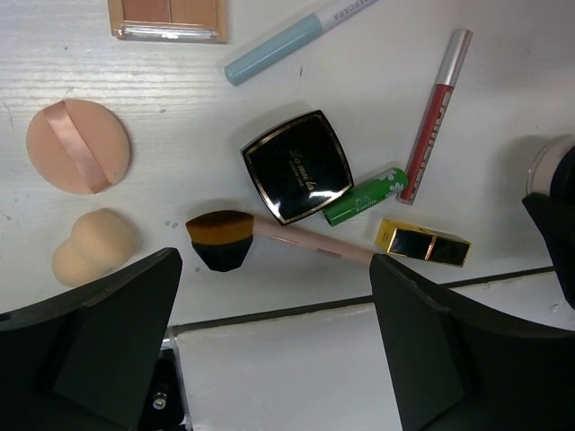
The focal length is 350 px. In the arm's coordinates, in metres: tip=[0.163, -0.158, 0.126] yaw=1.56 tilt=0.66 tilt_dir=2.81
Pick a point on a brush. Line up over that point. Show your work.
Brush: pixel (222, 233)
Spot straight below the gripper: (241, 201)
Error right in the image ~ -0.017 m
Error up in the image ~ -0.017 m
Image right, in the arm's axes = (cos(yaw), sin(yaw)) = (cos(1.56), sin(1.56)) = (0.011, 1.000)
Image up, in the arm's axes = (-sin(yaw), cos(yaw)) = (-1.000, 0.011)
Move = error right * image right + error up * image up = -0.017 * (0.011, 1.000) + (-0.017) * (-1.000, 0.011) = (0.017, -0.017) m
New position = tip + move = (0.163, -0.158) + (0.017, -0.017) = (0.180, -0.175) m
Length of the move = sqrt(0.017**2 + (-0.017)**2) = 0.024 m
Lined up before the move (within 0.02 m)? 0.024 >= 0.02, so no
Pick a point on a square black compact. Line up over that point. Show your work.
Square black compact: pixel (298, 168)
Spot straight below the gripper: (241, 201)
Error right in the image ~ 0.037 m
Error up in the image ~ 0.025 m
Image right, in the arm's axes = (cos(yaw), sin(yaw)) = (cos(1.56), sin(1.56)) = (0.011, 1.000)
Image up, in the arm's axes = (-sin(yaw), cos(yaw)) = (-1.000, 0.011)
Move = error right * image right + error up * image up = 0.037 * (0.011, 1.000) + 0.025 * (-1.000, 0.011) = (-0.025, 0.037) m
New position = tip + move = (0.163, -0.158) + (-0.025, 0.037) = (0.138, -0.121) m
Length of the move = sqrt((-0.025)**2 + 0.037**2) = 0.045 m
Lined up before the move (within 0.02 m)? 0.045 >= 0.02, so no
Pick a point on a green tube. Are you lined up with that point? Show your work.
Green tube: pixel (366, 195)
Spot straight below the gripper: (241, 201)
Error right in the image ~ 0.090 m
Error up in the image ~ 0.005 m
Image right, in the arm's axes = (cos(yaw), sin(yaw)) = (cos(1.56), sin(1.56)) = (0.011, 1.000)
Image up, in the arm's axes = (-sin(yaw), cos(yaw)) = (-1.000, 0.011)
Move = error right * image right + error up * image up = 0.090 * (0.011, 1.000) + 0.005 * (-1.000, 0.011) = (-0.004, 0.090) m
New position = tip + move = (0.163, -0.158) + (-0.004, 0.090) = (0.159, -0.068) m
Length of the move = sqrt((-0.004)**2 + 0.090**2) = 0.090 m
Lined up (within 0.02 m)? 0.090 >= 0.02, so no
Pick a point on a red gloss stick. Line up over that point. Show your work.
Red gloss stick: pixel (452, 65)
Spot straight below the gripper: (241, 201)
Error right in the image ~ 0.158 m
Error up in the image ~ 0.100 m
Image right, in the arm's axes = (cos(yaw), sin(yaw)) = (cos(1.56), sin(1.56)) = (0.011, 1.000)
Image up, in the arm's axes = (-sin(yaw), cos(yaw)) = (-1.000, 0.011)
Move = error right * image right + error up * image up = 0.158 * (0.011, 1.000) + 0.100 * (-1.000, 0.011) = (-0.098, 0.159) m
New position = tip + move = (0.163, -0.158) + (-0.098, 0.159) = (0.065, 0.001) m
Length of the move = sqrt((-0.098)**2 + 0.159**2) = 0.187 m
Lined up before the move (within 0.02 m)? 0.187 >= 0.02, so no
